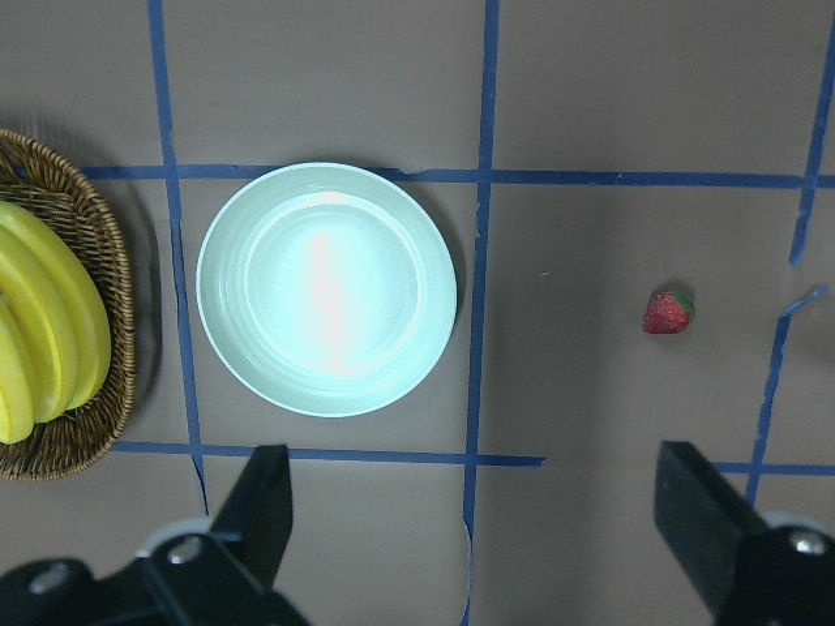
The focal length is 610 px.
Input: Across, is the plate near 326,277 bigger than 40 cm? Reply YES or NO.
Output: NO
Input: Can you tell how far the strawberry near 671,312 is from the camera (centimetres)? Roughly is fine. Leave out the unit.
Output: 45
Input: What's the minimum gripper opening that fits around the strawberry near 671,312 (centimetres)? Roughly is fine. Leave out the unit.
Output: 3
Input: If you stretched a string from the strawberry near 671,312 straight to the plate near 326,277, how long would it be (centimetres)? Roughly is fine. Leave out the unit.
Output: 26
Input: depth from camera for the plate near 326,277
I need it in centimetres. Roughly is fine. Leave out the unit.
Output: 47
